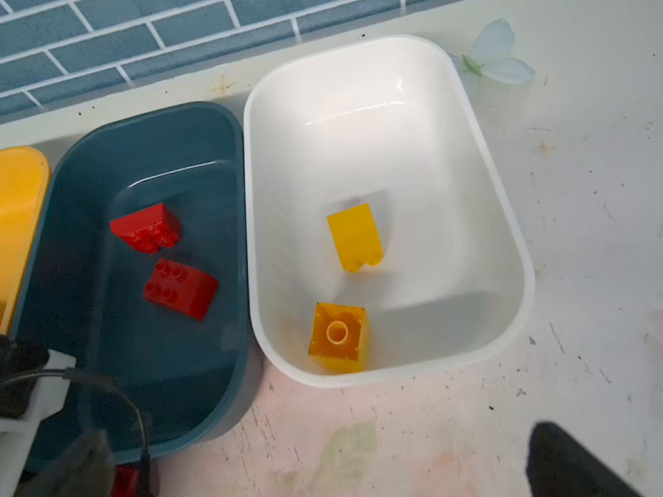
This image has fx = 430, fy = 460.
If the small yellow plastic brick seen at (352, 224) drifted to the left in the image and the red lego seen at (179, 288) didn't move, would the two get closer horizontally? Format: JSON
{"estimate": "yes"}
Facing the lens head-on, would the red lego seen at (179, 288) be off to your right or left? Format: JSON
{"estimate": "right"}
